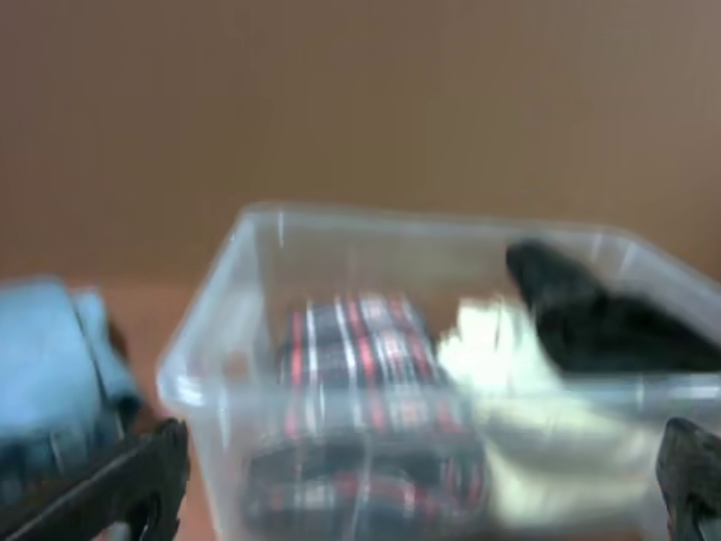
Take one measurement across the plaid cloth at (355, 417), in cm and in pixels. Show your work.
Actual size ≈ 9.5 cm
Edges: (268, 417), (469, 417)
Apparent size = 469 - 268 = 201 px
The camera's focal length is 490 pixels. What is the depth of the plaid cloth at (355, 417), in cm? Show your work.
Depth = focal length × actual size / apparent size = 490 × 9.5 / 201 = 23.2 cm
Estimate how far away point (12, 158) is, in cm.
50.1
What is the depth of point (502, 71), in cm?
56.4
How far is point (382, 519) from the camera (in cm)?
27.0
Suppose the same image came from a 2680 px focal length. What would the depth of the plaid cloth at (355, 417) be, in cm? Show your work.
Depth = focal length × actual size / apparent size = 2680 × 9.5 / 201 = 126.7 cm
